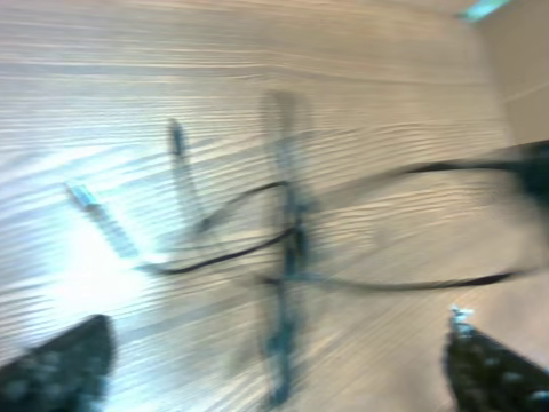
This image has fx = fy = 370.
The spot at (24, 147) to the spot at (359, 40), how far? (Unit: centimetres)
I get 54.4 cm.
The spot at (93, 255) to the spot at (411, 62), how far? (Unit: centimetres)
I get 66.1 cm.
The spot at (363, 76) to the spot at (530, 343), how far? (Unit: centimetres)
I get 63.3 cm.
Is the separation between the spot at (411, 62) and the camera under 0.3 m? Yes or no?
No
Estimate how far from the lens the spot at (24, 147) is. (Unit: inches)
I'd estimate 14.2 in.
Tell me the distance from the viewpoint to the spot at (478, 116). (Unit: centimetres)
I'd say 81.6 cm.
